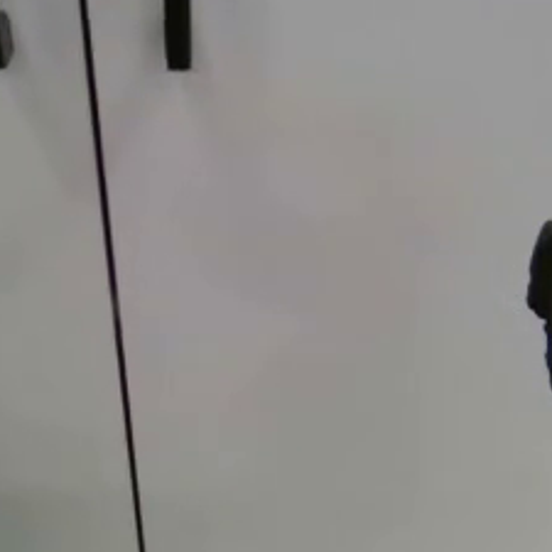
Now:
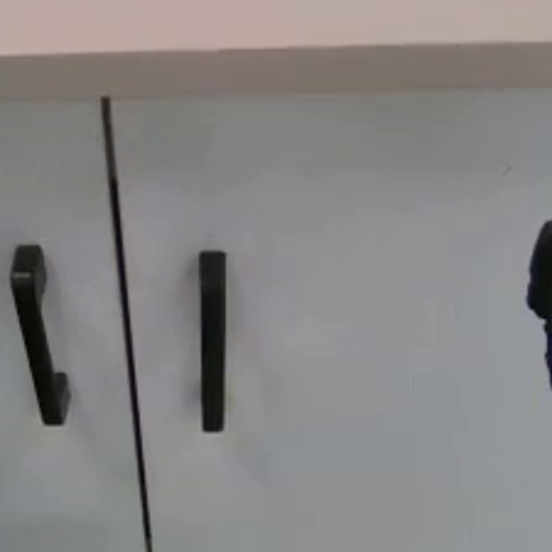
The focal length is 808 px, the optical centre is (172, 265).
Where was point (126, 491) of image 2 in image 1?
[87, 204]
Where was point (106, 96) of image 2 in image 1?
out of view
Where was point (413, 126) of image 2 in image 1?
out of view
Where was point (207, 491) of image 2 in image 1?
[182, 200]
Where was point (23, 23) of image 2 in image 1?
out of view
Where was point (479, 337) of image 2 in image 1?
out of view
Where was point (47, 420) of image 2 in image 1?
out of view
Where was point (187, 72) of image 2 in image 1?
out of view
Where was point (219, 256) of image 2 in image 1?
out of view
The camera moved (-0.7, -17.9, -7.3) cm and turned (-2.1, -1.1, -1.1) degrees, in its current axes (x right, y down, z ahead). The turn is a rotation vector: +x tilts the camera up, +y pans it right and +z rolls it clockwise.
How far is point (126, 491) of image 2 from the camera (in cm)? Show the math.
In image 1: (87, 204)
Lens distortion: small
With the camera's turn undone = (87, 204) rotated by (2.1, 1.1, 1.1) degrees = (104, 173)
Parallax in y = 173 - 491 = -318 px
Pixels from centre = 173 - 265 = -92 px
Depth = (focal length · move down - pixels from centre · move ahead) / parallax = (808 · (-17.9) - (-92) · (-7.3)) / (-318) = (-14463.2 - 671.6) / (-318) = -15134.8 / (-318) = 47.6 cm
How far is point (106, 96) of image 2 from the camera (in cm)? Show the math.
In image 1: out of view, so can't triangulate
Estimated depth ≈ 28.6 cm
